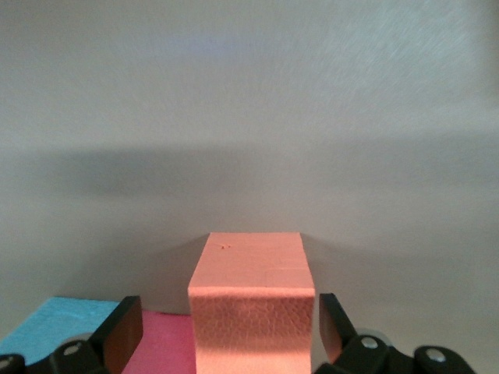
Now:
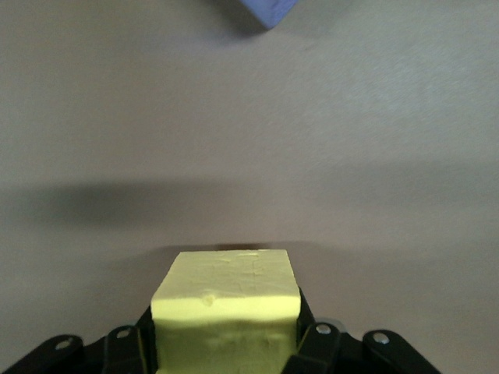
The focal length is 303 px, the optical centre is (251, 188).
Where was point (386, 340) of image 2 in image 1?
on the gripper
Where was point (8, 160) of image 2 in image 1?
[12, 13]
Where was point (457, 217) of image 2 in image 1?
out of view
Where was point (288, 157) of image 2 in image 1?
[349, 12]
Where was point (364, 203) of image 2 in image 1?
[435, 74]
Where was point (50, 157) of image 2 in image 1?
[62, 11]
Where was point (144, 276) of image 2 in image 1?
[173, 160]
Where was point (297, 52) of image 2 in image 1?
out of view
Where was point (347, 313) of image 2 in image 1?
[400, 208]
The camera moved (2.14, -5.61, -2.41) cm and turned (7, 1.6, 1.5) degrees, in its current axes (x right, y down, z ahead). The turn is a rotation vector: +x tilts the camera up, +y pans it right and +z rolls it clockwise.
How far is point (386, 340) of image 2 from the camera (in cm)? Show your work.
Match in image 1: it moves with the camera, so can't triangulate
Depth ≈ 10.2 cm
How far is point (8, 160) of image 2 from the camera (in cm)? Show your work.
Match in image 1: (12, 13)
Lens distortion: small
Corrected for the turn = (12, 13) rotated by (-7, -1.6, -1.5) degrees = (9, 62)
Parallax in y = 62 − 160 = -98 px
Pixels from centre = 62 − 188 = -126 px
Depth = (focal length × move down − pixels from centre × move ahead) / parallax = (303 × (-5.61) − (-126) × (-2.41)) / (-98) = (-1699.83 − 303.66) / (-98) = -2003.49 / (-98) = 20.4 cm
